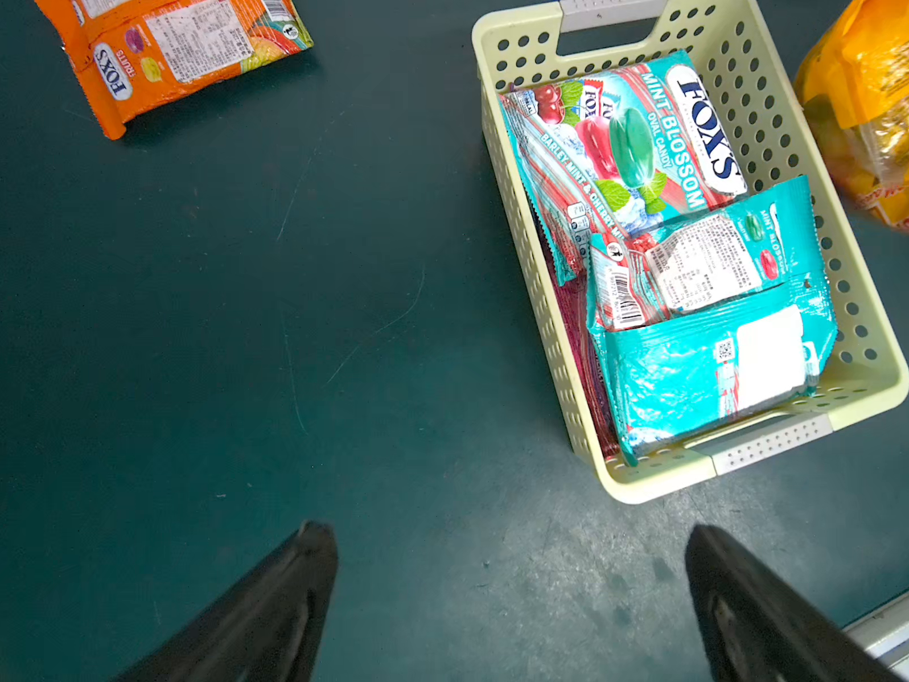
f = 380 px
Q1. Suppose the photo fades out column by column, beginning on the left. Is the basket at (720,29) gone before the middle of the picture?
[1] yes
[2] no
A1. 2

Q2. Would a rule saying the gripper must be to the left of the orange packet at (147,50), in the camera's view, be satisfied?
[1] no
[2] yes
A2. 1

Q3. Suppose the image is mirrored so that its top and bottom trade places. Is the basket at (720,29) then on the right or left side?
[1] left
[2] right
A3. 2

